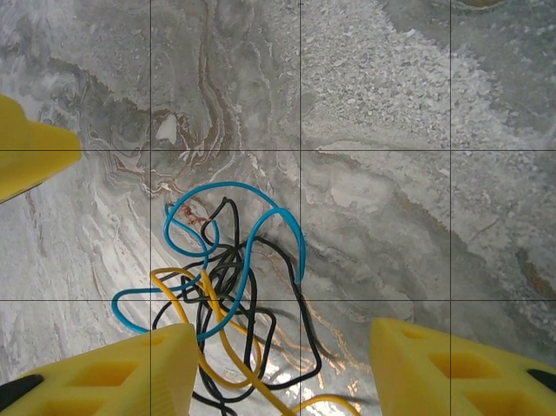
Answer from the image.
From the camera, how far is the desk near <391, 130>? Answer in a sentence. The photo places the desk near <391, 130> at a depth of 5.0 inches.
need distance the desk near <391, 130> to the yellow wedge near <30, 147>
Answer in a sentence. Going straight from the desk near <391, 130> to the yellow wedge near <30, 147> covers 6.8 inches.
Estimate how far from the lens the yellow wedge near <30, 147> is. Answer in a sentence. The yellow wedge near <30, 147> has a depth from the camera of 6.6 inches.
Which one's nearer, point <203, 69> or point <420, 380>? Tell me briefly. Depth-wise, of point <203, 69> and point <420, 380>, the nearer is point <420, 380>.
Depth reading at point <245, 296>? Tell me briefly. In camera coordinates, point <245, 296> has a depth of 6.0 inches.
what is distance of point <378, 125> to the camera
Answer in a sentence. Seen from the camera, point <378, 125> lies at a depth of 5.1 inches.
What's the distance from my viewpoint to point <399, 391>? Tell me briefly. From the lens, point <399, 391> is about 2.9 inches away.
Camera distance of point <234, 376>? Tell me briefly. The range from the camera to point <234, 376> is 5.8 inches.
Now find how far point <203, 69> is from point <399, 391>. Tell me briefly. From point <399, 391> to point <203, 69> it is 7.5 inches.
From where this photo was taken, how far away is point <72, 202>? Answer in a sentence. From the viewpoint of this photo, point <72, 202> is 10.4 inches away.
